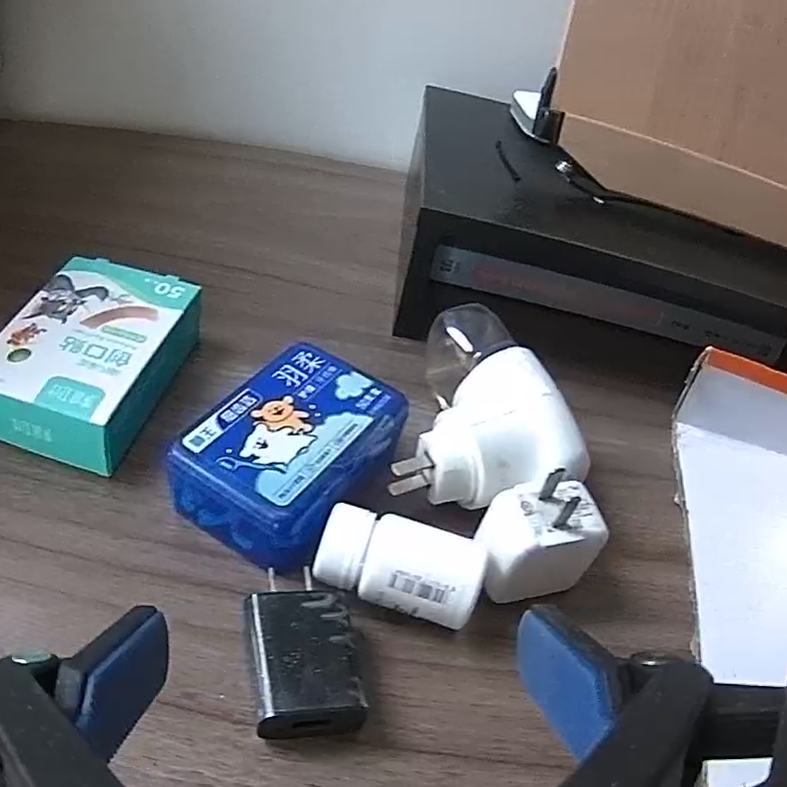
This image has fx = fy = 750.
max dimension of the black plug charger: 4.8 cm
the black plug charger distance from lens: 23.3 cm
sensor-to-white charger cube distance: 25.2 cm
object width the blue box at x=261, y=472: 6.0 cm
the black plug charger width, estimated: 3.4 cm
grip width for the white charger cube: 4.5 cm
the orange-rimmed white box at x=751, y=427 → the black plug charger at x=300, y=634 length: 27.3 cm
